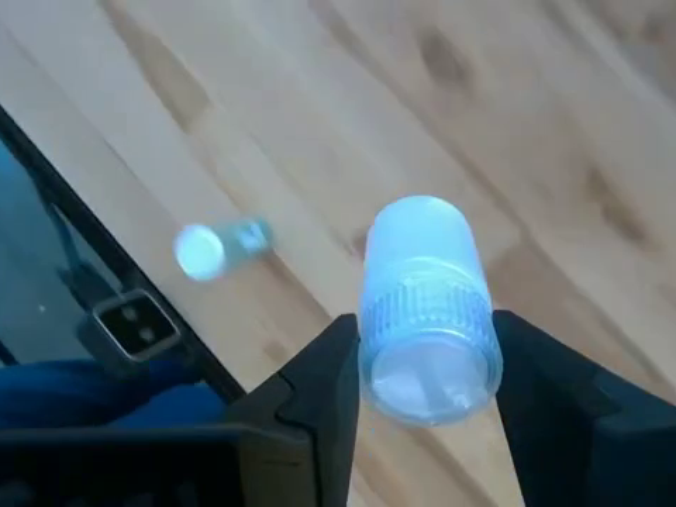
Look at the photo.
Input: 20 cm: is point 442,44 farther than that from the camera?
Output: Yes.
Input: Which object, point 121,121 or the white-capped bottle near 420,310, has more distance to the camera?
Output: Point 121,121.
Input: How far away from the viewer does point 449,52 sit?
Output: ~23.8 cm.
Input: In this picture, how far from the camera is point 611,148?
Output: ~21.8 cm.
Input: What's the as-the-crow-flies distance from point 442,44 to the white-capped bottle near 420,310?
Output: ~19.7 cm.
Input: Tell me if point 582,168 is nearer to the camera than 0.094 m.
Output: No.
